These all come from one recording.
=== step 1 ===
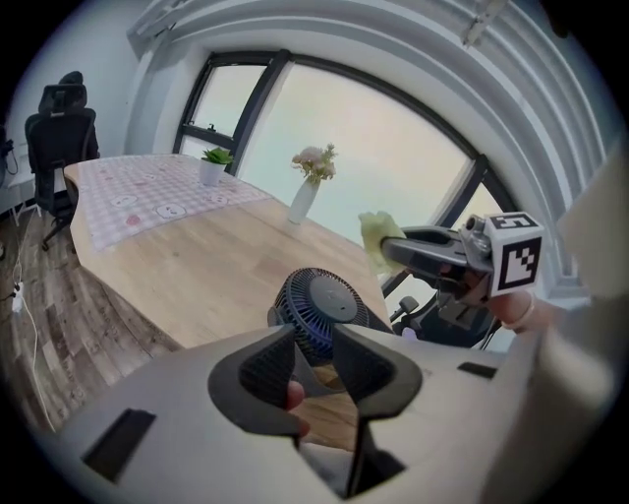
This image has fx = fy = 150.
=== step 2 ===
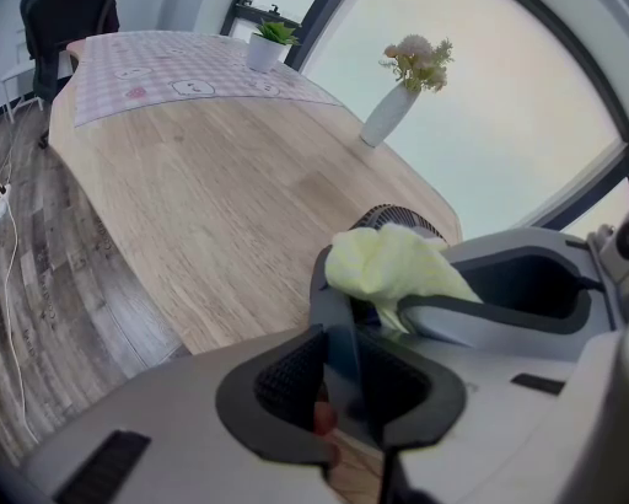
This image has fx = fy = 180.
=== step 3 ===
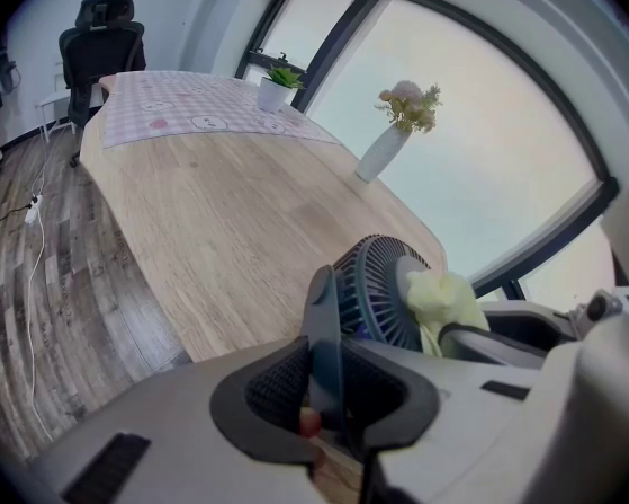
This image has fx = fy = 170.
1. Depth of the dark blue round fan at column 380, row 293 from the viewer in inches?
4.7 inches
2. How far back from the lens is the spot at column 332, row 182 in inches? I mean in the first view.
40.5 inches
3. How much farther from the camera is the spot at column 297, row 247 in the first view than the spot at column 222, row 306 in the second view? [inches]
12.8 inches
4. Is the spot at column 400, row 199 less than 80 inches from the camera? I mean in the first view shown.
yes
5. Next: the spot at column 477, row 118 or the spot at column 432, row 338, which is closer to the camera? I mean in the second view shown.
the spot at column 432, row 338
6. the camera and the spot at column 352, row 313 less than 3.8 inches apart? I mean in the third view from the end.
no
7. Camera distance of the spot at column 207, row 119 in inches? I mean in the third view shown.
11.2 inches
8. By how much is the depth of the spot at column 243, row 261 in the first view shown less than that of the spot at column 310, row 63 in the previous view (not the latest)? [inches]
21.7 inches
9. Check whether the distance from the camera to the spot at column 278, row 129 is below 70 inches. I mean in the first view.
yes
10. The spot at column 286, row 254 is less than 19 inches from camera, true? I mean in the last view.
yes
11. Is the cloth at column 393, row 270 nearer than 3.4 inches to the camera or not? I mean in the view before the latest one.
yes
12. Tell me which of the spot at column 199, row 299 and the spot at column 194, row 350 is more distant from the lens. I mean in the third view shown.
the spot at column 199, row 299
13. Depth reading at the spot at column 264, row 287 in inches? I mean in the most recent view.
6.4 inches
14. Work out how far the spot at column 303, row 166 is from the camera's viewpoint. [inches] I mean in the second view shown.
10.3 inches
